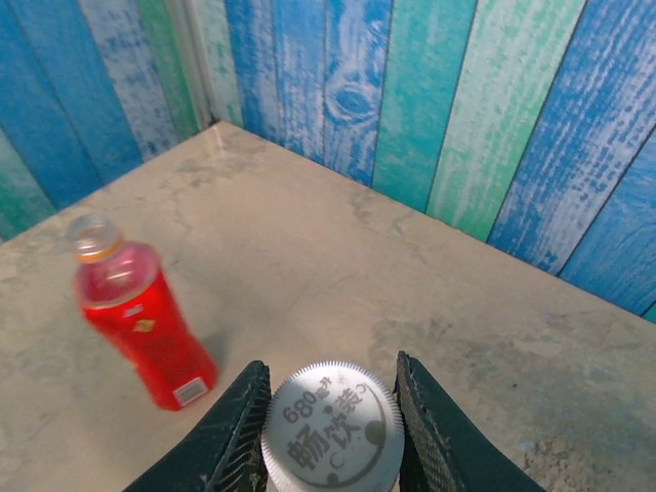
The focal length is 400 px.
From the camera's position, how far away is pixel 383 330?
0.438m

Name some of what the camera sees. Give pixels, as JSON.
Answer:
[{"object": "white cap", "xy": [330, 422]}]

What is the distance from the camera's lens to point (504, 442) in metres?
0.359

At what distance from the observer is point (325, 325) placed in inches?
17.50

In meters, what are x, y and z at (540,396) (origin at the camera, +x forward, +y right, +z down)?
(0.387, 0.206, 0.148)

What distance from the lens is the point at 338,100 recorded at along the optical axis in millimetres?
573

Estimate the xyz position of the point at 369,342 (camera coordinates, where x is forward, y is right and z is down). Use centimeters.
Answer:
(42.9, 4.4, 10.6)

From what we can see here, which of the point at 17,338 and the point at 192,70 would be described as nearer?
the point at 17,338

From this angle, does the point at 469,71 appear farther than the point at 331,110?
No

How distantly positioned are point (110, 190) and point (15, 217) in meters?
0.143

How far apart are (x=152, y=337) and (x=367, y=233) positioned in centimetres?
31.6

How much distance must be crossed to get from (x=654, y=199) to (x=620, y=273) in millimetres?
99

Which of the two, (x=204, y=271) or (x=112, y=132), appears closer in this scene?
(x=204, y=271)

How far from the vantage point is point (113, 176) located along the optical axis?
2.275 feet

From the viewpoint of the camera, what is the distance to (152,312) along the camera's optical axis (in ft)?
0.910

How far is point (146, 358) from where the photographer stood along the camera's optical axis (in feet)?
1.006

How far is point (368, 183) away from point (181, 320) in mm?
388

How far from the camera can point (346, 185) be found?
60.9cm
